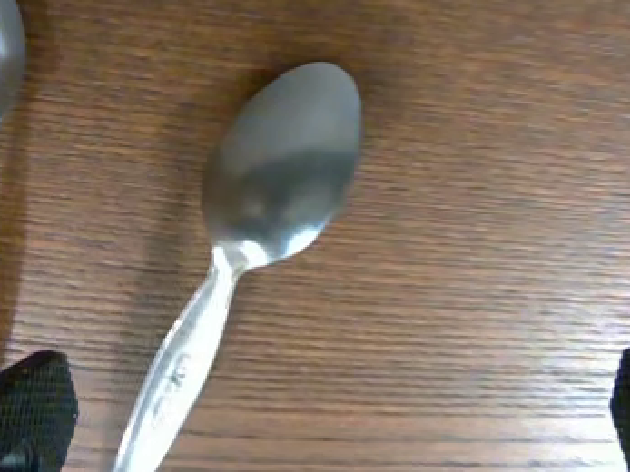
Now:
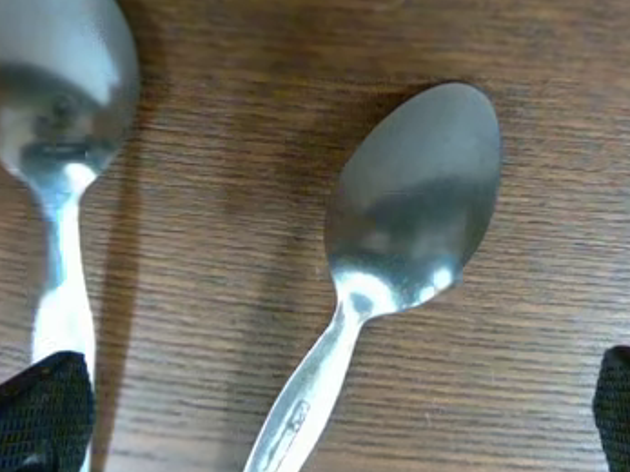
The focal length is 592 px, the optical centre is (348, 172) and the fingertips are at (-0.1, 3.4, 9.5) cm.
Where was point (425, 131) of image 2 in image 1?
[294, 106]
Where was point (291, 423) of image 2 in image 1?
[174, 377]
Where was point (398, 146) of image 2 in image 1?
[269, 119]
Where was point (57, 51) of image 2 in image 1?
out of view
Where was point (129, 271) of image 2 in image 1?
[16, 237]
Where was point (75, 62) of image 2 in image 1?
out of view
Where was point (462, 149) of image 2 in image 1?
[327, 124]
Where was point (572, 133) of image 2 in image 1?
[425, 109]
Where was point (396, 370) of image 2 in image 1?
[273, 326]
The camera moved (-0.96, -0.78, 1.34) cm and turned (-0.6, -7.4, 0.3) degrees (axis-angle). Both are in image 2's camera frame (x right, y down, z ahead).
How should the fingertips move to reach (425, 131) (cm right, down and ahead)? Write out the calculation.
Same point in image 1: (294, 106)
Lens distortion: small
Without the rotation = (294, 106) rotated by (0.6, 7.4, -0.3) degrees = (370, 100)
Parallax in x = 370 − 425 = -55 px
Pixels from centre = 370 − 348 = 22 px
Depth = (focal length × move right − pixels from centre × move ahead) ÷ parallax = (592 × (-0.96) − 22 × 1.34) ÷ (-55) = (-568.32 − 29.48) ÷ (-55) = -597.8 ÷ (-55) = 10.9 cm
Right of the camera = (x − centre x) × depth ÷ focal length = (425 − 348) × 10.9 ÷ 592 = 1.4 cm
Down from the camera = (y − centre y) × depth ÷ focal length = (131 − 172) × 10.9 ÷ 592 = -0.8 cm
From the fingertips = (right, down, depth) − fingertips = (1.4, -0.8, 10.9) − (-0.1, 3.4, 9.5) = (1.5, -4.2, 1.4) cm
Between the fingers? no
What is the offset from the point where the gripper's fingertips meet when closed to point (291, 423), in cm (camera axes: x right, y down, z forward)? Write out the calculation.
Same point in image 1: (174, 377)
Lens distortion: small
Without the rotation = (174, 377) rotated by (0.6, 7.4, -0.3) degrees = (256, 365)
Parallax in y = 365 − 423 = -58 px
Pixels from centre = 365 − 172 = 193 px
Depth = (focal length × move down − pixels from centre × move ahead) ÷ parallax = (592 × (-0.78) − 193 × 1.34) ÷ (-58) = (-461.76 − 258.62) ÷ (-58) = -720.38 ÷ (-58) = 12.4 cm
Right of the camera = (x − centre x) × depth ÷ focal length = (291 − 348) × 12.4 ÷ 592 = -1.2 cm
Down from the camera = (y − centre y) × depth ÷ focal length = (423 − 172) × 12.4 ÷ 592 = 5.3 cm
From the fingertips = (right, down, depth) − fingertips = (-1.2, 5.3, 12.4) − (-0.1, 3.4, 9.5) = (-1.1, 1.9, 2.9) cm
Between the fingers? no
